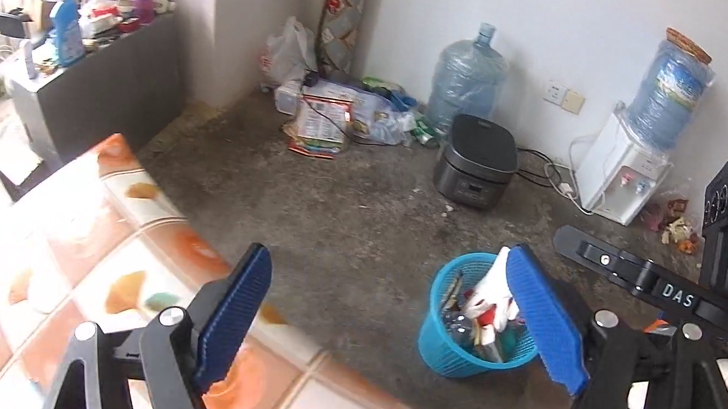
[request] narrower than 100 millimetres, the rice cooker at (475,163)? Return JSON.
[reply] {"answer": false}
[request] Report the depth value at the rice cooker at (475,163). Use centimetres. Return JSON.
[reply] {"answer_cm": 95.7}
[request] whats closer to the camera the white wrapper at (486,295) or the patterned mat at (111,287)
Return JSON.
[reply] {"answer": "patterned mat"}
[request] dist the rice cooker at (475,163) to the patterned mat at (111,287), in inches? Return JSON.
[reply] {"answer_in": 35.8}
